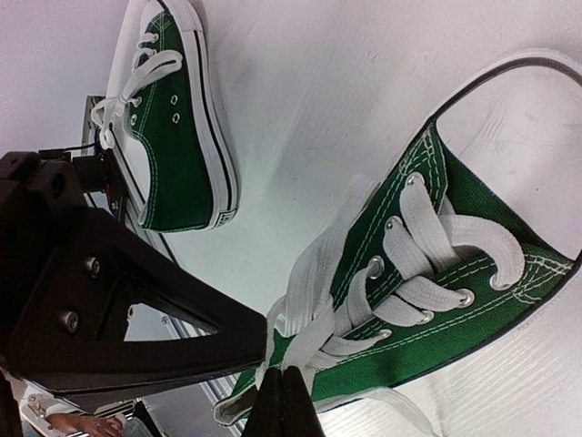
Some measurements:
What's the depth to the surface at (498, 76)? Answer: approximately 7.9 cm
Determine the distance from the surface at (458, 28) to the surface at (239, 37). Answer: approximately 17.1 cm
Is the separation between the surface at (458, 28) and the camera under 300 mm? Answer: yes
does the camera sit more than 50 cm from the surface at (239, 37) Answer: no
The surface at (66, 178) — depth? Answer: approximately 9.0 cm
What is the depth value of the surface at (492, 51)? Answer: approximately 10.6 cm
